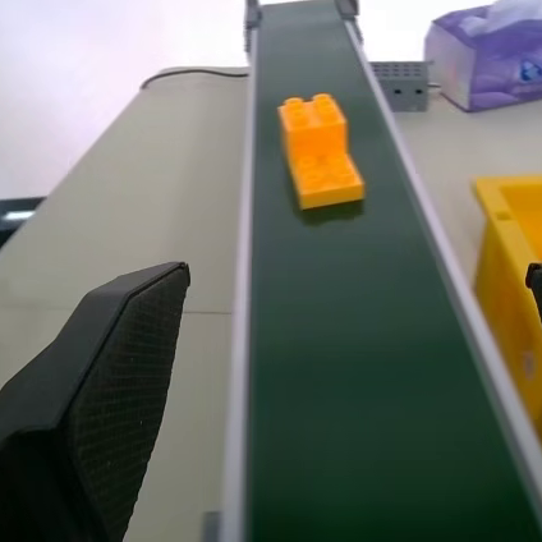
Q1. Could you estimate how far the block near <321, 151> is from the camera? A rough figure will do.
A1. Approx. 262 mm

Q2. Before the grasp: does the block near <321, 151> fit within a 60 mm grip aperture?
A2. Yep

